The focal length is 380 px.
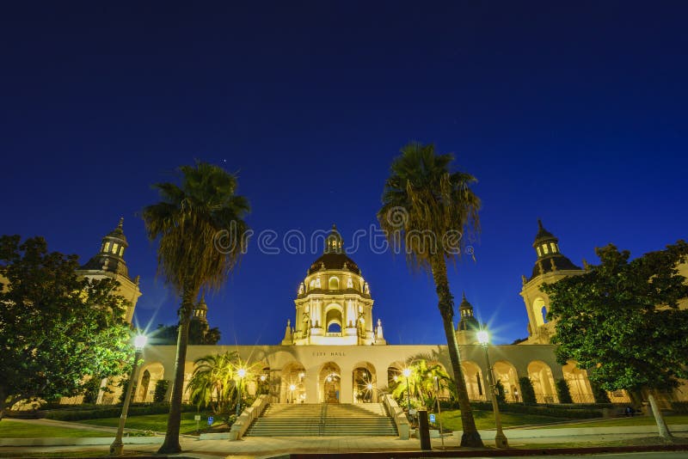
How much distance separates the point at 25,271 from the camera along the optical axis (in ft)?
49.3

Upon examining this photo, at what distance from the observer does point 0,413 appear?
45.9 feet

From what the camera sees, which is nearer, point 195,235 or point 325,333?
point 195,235

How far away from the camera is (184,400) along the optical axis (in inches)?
1553

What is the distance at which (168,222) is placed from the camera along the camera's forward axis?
17.2m

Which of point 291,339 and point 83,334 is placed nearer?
point 83,334

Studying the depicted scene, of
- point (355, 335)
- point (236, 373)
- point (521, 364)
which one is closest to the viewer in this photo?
point (236, 373)

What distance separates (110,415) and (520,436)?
98.1ft

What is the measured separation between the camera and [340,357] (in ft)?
137

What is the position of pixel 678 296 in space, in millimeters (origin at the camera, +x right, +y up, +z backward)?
(15116, -3047, -17281)

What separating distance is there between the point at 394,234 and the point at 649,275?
12.0 m

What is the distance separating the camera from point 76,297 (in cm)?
1598

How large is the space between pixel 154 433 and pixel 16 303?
1290 centimetres

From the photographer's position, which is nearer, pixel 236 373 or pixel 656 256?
pixel 656 256

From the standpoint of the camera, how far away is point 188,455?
43.9 ft

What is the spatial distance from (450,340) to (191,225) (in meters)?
12.4

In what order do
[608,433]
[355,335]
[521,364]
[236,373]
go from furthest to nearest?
1. [355,335]
2. [521,364]
3. [236,373]
4. [608,433]

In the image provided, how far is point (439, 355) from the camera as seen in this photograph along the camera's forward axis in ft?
135

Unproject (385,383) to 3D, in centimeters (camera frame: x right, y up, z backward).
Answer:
(441, -1633, -4050)

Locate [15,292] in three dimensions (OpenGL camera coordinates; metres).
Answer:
(-12.62, -2.43, -14.73)

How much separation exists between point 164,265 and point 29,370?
590 cm

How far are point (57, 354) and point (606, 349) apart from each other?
2361 centimetres

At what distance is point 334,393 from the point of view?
184ft
